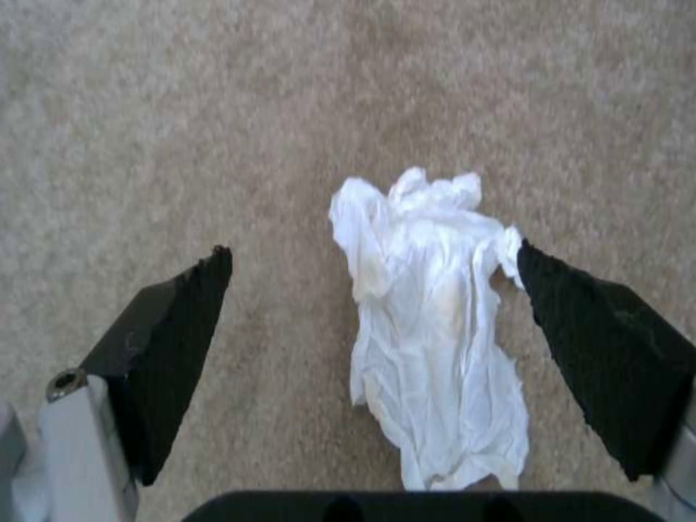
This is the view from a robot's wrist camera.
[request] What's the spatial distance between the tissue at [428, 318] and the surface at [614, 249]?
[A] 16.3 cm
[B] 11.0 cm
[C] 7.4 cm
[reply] [B] 11.0 cm
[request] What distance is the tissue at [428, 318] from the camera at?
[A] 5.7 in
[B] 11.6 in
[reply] [A] 5.7 in
